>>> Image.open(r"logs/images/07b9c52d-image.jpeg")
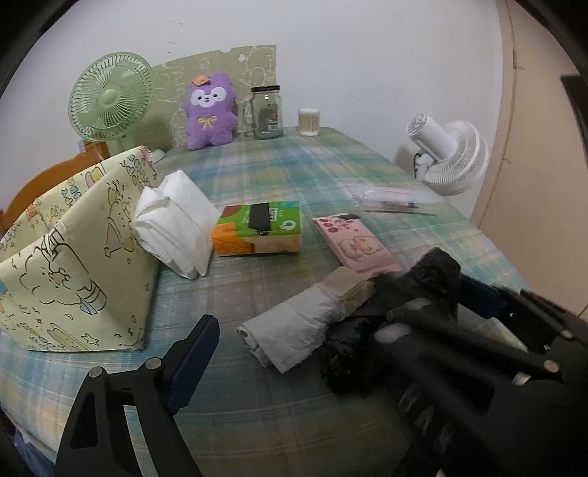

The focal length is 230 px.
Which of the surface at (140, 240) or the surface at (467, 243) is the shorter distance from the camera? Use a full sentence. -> In this photo, of the surface at (140, 240) and the surface at (467, 243), the one closer to the camera is the surface at (140, 240).
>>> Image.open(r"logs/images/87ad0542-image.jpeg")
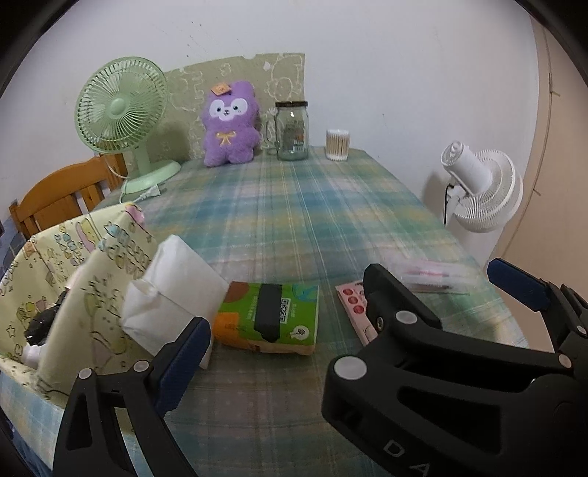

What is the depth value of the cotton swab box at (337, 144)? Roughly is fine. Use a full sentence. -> Measured from the camera, the cotton swab box at (337, 144) is 46 cm away.
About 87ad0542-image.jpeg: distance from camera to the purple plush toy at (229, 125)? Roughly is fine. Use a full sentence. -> The picture puts the purple plush toy at (229, 125) at a depth of 43 cm.
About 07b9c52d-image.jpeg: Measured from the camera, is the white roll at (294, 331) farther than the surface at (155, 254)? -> No
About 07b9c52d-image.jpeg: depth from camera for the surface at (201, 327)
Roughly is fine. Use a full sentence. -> The surface at (201, 327) is at a depth of 9 cm.
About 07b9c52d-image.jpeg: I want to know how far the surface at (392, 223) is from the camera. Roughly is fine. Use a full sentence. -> Relative to the camera, the surface at (392, 223) sits at a depth of 22 cm.
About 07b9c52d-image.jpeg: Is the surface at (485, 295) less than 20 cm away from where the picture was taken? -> Yes
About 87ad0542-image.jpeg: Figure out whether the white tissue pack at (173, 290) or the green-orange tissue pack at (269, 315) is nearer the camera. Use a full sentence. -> Comparing the green-orange tissue pack at (269, 315) with the white tissue pack at (173, 290), the nearer to the camera is the white tissue pack.
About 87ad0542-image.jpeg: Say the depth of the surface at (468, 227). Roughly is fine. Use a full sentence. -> The surface at (468, 227) lies at roughly 53 cm from the camera.
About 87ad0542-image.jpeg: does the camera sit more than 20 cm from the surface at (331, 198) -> Yes
